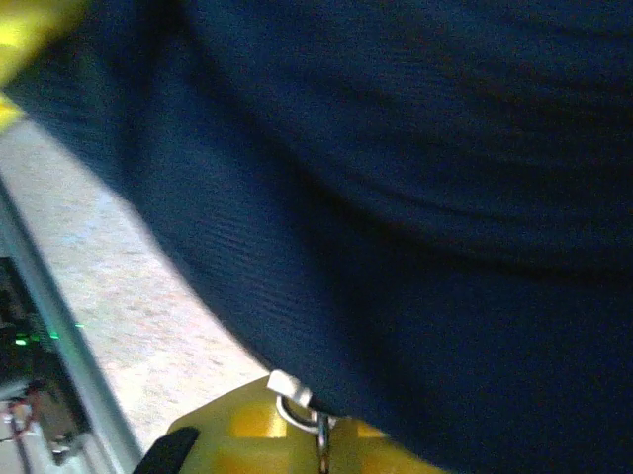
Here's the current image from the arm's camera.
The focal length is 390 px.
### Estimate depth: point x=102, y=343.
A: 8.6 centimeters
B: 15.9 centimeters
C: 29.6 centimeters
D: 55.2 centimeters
C

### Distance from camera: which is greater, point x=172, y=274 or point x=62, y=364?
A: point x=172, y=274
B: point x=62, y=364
B

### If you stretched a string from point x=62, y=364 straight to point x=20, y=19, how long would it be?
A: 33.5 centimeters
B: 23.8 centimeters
A

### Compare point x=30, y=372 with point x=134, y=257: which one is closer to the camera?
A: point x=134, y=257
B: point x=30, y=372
A

